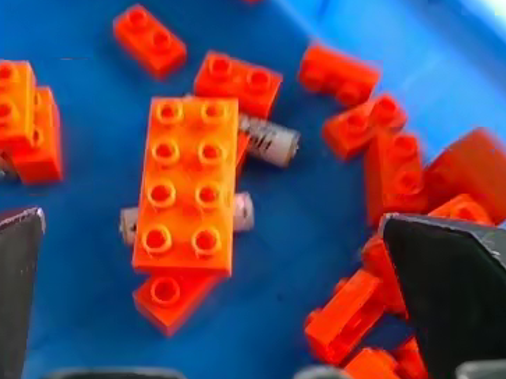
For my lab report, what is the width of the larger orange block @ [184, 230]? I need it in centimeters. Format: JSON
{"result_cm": 2.9}
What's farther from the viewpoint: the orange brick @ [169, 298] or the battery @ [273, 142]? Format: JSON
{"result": "battery"}
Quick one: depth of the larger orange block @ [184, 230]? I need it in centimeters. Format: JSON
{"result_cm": 17.2}
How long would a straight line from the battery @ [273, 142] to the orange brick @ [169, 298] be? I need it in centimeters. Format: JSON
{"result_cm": 7.2}
